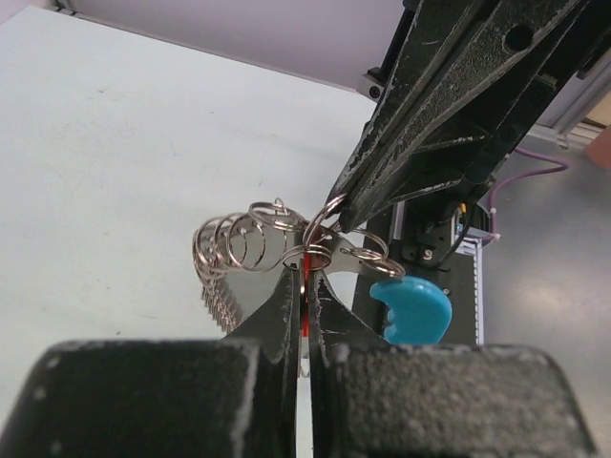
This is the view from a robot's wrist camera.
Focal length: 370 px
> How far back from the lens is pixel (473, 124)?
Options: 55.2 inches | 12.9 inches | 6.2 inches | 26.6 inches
6.2 inches
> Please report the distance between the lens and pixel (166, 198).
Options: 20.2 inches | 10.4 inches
20.2 inches
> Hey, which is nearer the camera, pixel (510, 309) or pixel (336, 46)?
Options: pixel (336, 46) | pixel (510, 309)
pixel (510, 309)
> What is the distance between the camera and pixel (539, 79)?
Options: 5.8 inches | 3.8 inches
5.8 inches
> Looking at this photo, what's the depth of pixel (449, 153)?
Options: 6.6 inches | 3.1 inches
6.6 inches
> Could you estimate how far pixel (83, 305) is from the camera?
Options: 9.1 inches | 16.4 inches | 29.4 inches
16.4 inches
